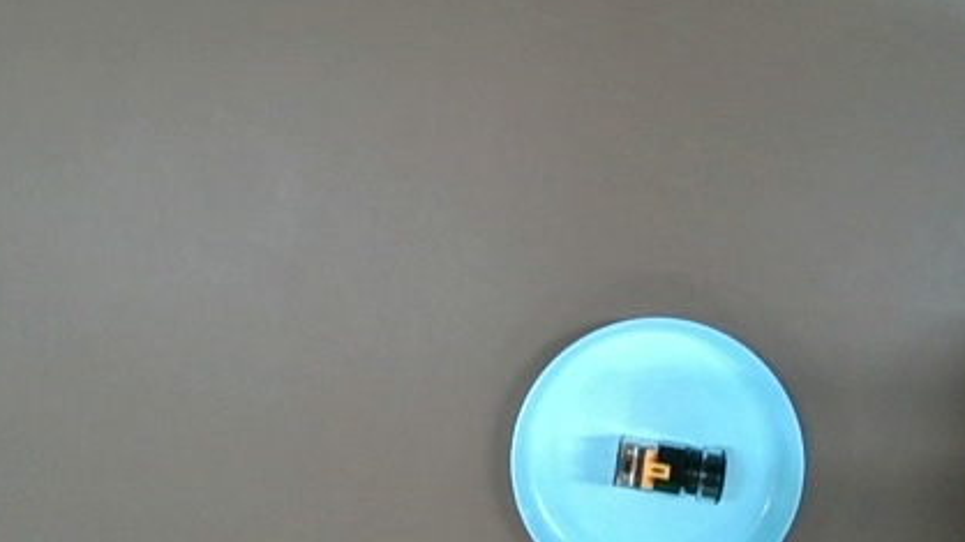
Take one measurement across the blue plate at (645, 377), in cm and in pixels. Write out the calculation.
Real size ≈ 18.6 cm
Edges: (511, 463), (802, 463)
Apparent size = 802 − 511 = 291 px
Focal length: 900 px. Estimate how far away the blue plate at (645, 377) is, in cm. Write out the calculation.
Distance from the camera = focal length × real size / apparent size = 900 × 18.6 / 291 = 57.5 cm
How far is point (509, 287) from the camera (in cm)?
59.5
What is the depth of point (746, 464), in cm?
58.0
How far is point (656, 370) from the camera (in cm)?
58.6
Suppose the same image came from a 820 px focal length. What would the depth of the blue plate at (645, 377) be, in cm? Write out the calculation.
Distance from the camera = focal length × real size / apparent size = 820 × 18.6 / 291 = 52.4 cm
